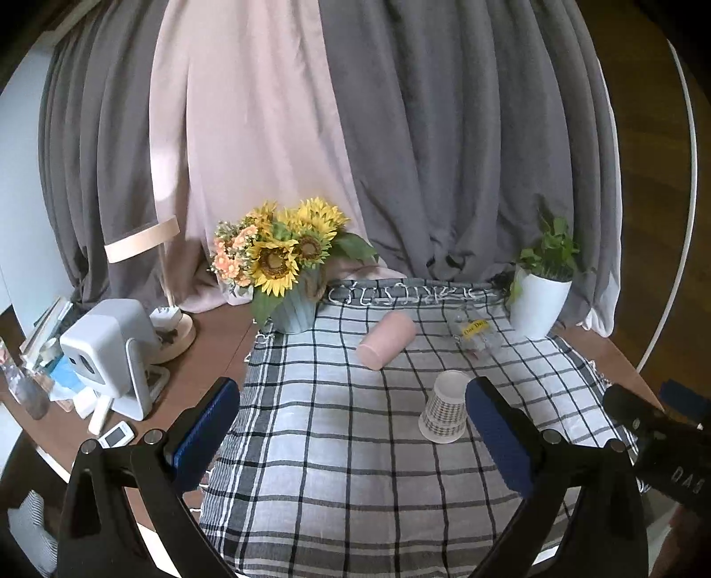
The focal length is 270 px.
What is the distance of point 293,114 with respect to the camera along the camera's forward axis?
18.71 inches

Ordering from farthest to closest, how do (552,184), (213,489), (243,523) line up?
(552,184) > (213,489) > (243,523)

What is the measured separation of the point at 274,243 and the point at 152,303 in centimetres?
57.4

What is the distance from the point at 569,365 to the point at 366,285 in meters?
0.536

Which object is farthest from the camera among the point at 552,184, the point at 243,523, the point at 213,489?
the point at 552,184

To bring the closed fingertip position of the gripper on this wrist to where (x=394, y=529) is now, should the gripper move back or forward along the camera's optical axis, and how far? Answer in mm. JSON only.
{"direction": "forward", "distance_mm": 107}

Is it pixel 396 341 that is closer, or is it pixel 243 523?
pixel 243 523

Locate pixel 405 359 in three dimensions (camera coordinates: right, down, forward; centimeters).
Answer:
(10.3, 11.1, 51.4)

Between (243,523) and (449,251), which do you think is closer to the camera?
(243,523)

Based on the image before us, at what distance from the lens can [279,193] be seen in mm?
582

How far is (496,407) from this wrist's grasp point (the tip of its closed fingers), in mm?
71

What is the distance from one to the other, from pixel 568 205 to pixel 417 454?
628 millimetres

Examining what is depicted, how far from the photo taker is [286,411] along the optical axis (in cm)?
40.5

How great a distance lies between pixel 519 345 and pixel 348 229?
477 mm

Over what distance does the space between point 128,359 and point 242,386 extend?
0.718 feet

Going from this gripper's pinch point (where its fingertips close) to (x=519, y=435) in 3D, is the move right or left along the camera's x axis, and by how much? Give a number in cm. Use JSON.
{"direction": "right", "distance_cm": 5.3}

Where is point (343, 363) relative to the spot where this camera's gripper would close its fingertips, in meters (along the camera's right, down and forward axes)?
(-0.016, 0.082, 0.380)

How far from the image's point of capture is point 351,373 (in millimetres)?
486

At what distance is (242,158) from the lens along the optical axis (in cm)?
50.7

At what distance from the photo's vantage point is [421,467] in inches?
12.40

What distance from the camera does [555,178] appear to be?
1.486ft

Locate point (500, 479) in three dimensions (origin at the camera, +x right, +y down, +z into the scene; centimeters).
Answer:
(20.3, 24.3, 27.4)

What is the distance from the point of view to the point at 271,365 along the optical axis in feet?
1.652

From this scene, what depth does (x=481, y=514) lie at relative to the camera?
0.236 meters

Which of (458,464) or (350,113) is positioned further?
(350,113)

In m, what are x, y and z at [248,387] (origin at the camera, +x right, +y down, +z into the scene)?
(-0.188, 0.156, 0.452)

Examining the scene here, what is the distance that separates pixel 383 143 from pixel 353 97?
13.8cm
